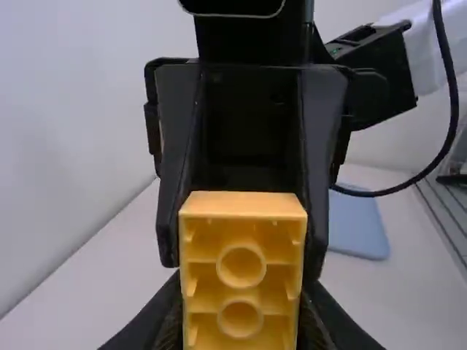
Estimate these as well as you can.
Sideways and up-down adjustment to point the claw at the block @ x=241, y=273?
left: 0.0 cm / up: 1.7 cm
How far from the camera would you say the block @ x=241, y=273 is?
7.5 cm
